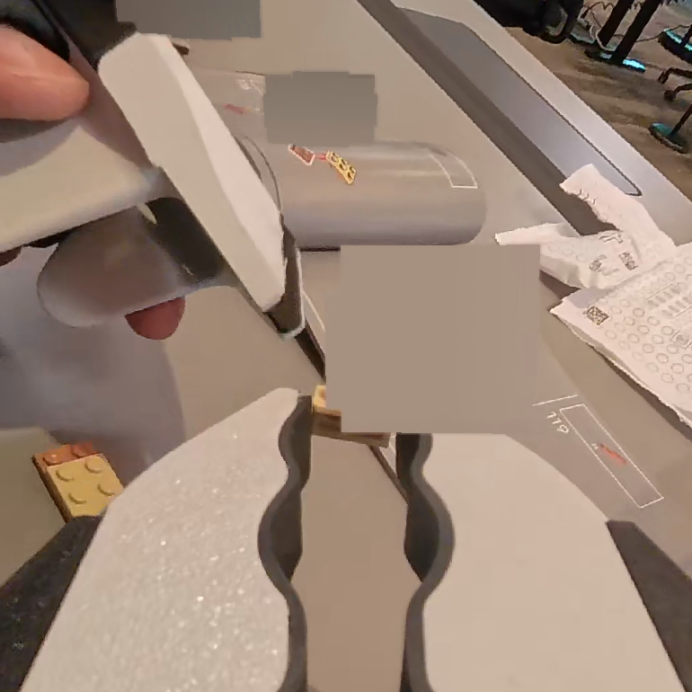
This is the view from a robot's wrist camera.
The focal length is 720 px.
[request] Say the depth of pixel (52, 155). I need it in centimetres. No need to be exact.
[reply] Approximately 15 centimeters
[request] How far away does the tan-and-brown plate at (82, 475) sit from the point where this was shot, in centimetres? No need to be exact.
[reply] Approximately 20 centimeters
[request] Find the distance between the tan-and-brown plate at (82, 475) and pixel (473, 507). I need it in centimetres. No need to be exact.
[reply] Approximately 14 centimeters
[request] If I drew a straight line from pixel (687, 476) to pixel (665, 306), how long would it be, in centimetres? No need to be exact.
[reply] Approximately 12 centimeters
[request] Which is nearer to us in this shot, pixel (314, 678) or pixel (552, 110)?
[reply] Pixel (314, 678)
[request] Next: pixel (625, 619) or pixel (687, 476), which is closer to the camera?
[reply] Pixel (625, 619)
